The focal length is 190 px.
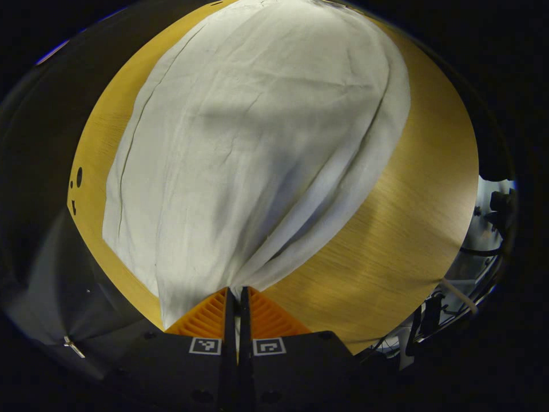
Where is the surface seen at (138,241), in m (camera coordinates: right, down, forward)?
(-0.176, 0.053, 0.187)

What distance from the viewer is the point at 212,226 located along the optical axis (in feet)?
0.515

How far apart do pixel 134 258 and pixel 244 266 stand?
17.9cm

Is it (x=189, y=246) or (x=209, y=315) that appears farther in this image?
(x=189, y=246)

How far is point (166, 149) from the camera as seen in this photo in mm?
169

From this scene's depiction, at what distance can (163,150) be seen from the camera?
6.69 inches

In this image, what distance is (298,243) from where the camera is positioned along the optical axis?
13.8 cm

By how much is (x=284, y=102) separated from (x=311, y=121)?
0.104ft

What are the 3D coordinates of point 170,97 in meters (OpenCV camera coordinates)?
(-0.125, -0.163, 0.168)

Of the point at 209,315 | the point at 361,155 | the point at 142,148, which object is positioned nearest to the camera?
the point at 209,315

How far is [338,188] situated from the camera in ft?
0.434

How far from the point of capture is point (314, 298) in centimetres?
15.2

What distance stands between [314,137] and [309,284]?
0.468ft

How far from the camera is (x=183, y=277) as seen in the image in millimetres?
166

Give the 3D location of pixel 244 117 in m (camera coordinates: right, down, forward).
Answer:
(-0.024, -0.091, 0.147)

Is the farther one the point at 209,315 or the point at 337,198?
the point at 337,198

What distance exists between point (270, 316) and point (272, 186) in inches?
4.17

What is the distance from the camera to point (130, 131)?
18.6 centimetres

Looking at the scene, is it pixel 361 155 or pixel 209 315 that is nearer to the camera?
pixel 209 315

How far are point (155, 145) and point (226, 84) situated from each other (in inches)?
4.54

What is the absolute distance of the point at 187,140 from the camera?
159 millimetres

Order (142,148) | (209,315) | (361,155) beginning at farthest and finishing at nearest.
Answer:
(142,148), (361,155), (209,315)

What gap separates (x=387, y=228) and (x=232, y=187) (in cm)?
14.1
